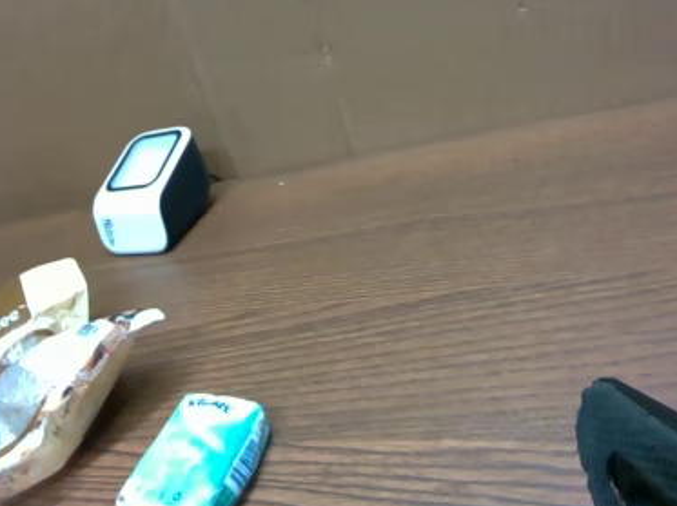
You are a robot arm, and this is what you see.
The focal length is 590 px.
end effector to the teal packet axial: 136 millimeters
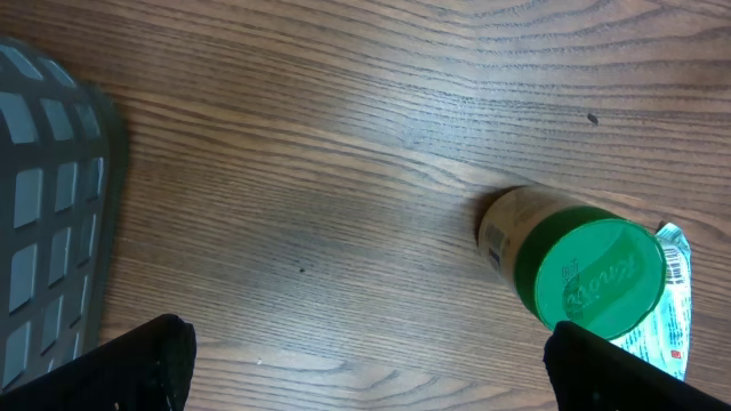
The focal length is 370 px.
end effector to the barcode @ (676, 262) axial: 142 millimeters
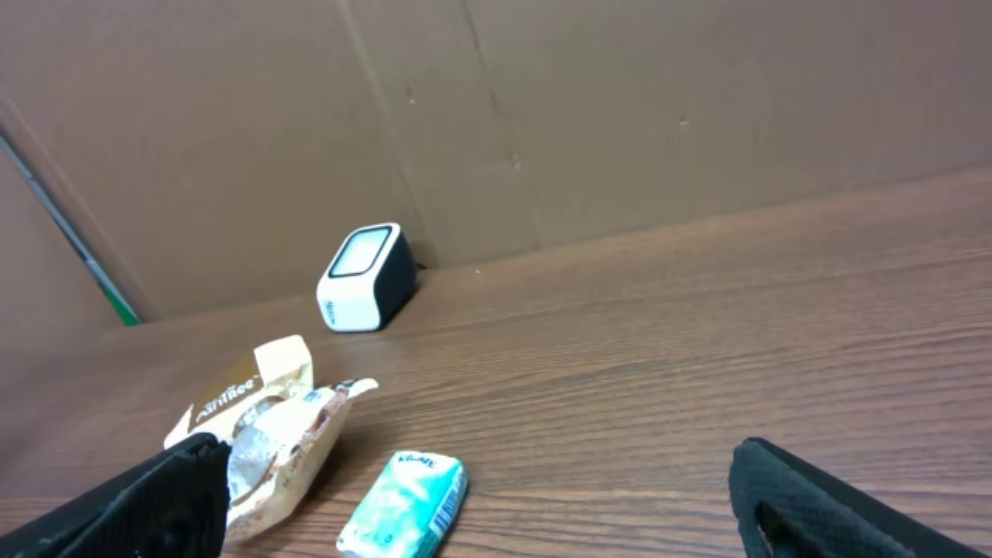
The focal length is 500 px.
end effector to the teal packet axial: 132 millimeters
